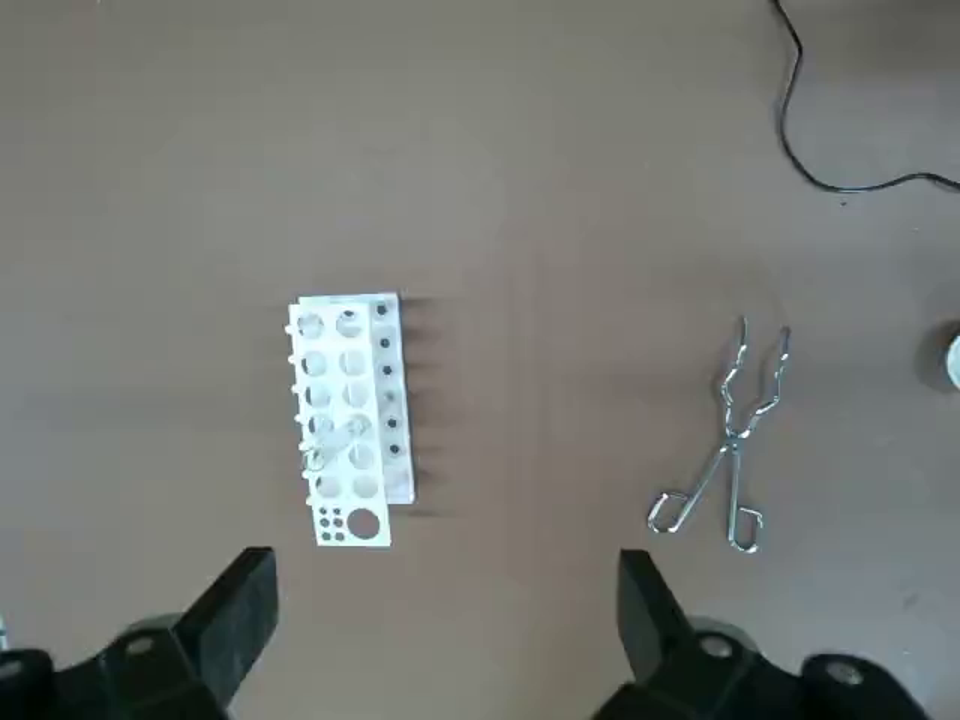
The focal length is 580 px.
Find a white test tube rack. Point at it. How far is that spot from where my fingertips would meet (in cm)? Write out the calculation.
Where the fingertips would meet: pixel (451, 557), depth ≈ 15.6 cm
White test tube rack: pixel (348, 417), depth ≈ 50.3 cm
Forward = object depth - fingertip depth = 50.3 - 15.6 = 34.7 cm
Right of the fingertips ≈ -10.7 cm
Down from the fingertips ≈ -0.8 cm
Total distance = √(forward² + right² + down²) = √(34.7² + (-10.7)² + (-0.8)²) = 36.3 cm
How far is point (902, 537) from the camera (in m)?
0.563
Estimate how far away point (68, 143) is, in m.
0.578
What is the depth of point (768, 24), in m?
0.483
